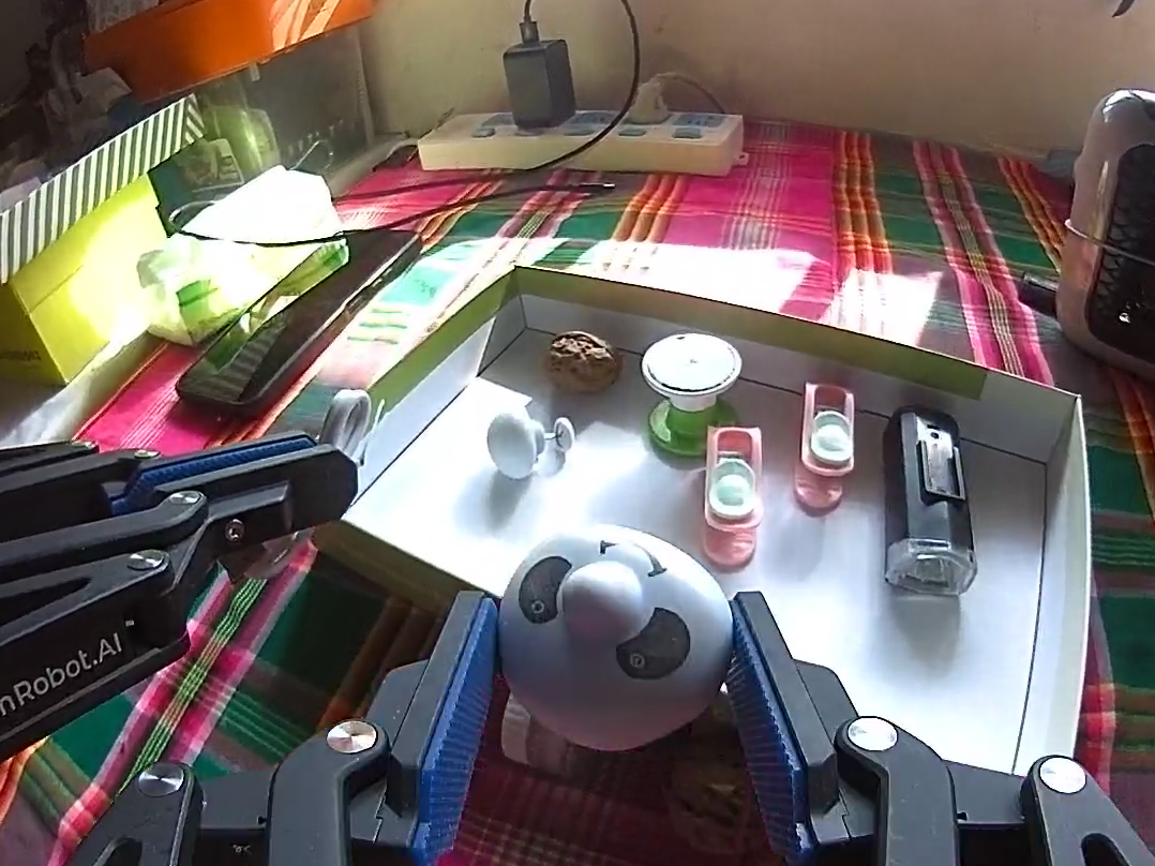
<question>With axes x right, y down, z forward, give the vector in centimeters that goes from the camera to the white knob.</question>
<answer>(-3.0, 0.0, 22.8)</answer>
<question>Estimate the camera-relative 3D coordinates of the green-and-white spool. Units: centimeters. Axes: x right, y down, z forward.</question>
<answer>(2.9, -1.7, 21.5)</answer>
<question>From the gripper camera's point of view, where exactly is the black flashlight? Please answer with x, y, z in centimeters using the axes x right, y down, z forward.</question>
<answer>(9.9, 1.7, 18.5)</answer>
